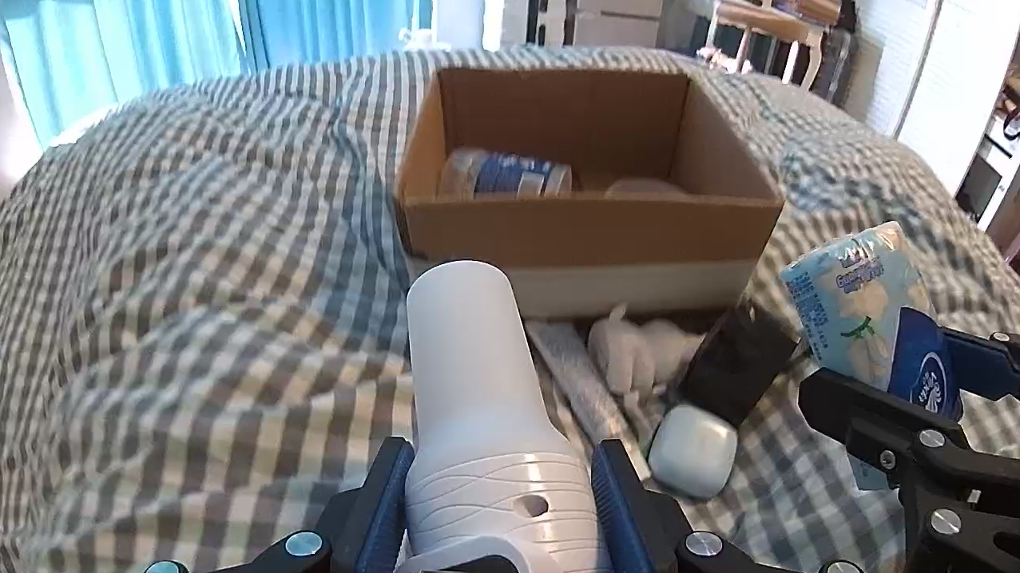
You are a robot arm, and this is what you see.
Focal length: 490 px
direction to move the black pouch to reach the cardboard box seen at (585, 252), left or right: left
Sliding the blue-labelled tub seen at (509, 174) over to the white earbud case seen at (692, 448) would move it in the image in this vertical direction: down.
Moving the blue-labelled tub seen at (509, 174) over to the white earbud case seen at (692, 448) requires a horizontal shift in the frame to the right.
